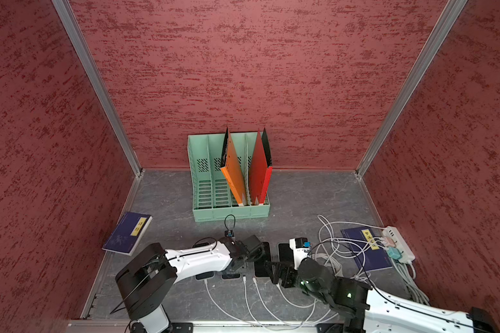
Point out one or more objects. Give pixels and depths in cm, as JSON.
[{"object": "green plastic file organizer", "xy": [213, 199], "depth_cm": 111.3}, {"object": "orange folder", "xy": [230, 167], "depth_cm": 85.8}, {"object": "white power strip", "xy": [407, 256], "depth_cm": 90.1}]
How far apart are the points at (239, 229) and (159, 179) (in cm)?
49.9
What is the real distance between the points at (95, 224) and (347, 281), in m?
0.90
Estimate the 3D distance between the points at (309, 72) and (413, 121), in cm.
44.9
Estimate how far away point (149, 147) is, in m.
1.16
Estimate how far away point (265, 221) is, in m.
1.04
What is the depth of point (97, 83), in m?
0.89
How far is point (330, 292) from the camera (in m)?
0.56
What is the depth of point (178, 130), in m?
1.08
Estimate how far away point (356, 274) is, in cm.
88.2
